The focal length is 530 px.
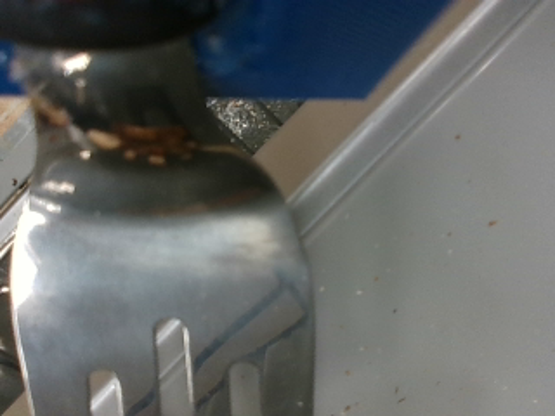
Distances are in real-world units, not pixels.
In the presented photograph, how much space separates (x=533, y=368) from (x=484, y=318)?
2.9 cm

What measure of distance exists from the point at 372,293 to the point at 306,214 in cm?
3.0

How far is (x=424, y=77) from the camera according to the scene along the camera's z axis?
12.2 cm

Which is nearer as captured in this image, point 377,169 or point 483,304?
point 377,169

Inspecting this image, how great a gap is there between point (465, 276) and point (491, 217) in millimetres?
18

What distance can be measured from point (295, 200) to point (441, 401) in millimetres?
81

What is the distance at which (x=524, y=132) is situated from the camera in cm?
13.4

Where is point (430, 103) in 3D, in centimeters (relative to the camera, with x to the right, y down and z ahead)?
(3.4, -2.4, 12.4)

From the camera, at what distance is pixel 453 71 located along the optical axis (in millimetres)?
123

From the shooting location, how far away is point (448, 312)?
0.484 feet

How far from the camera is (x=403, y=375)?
0.495ft

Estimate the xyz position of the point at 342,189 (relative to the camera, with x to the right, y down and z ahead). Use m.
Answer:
(0.014, -0.004, 0.126)

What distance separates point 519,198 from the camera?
140 mm

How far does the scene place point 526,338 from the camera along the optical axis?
0.521ft

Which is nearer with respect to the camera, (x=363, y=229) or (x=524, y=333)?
(x=363, y=229)

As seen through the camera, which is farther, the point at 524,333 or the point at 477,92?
the point at 524,333

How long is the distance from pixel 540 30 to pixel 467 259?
2.33 inches

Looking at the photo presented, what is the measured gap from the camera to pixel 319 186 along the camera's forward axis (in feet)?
0.410

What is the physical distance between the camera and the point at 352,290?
0.448ft

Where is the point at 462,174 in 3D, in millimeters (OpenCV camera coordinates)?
(44, -8, 133)
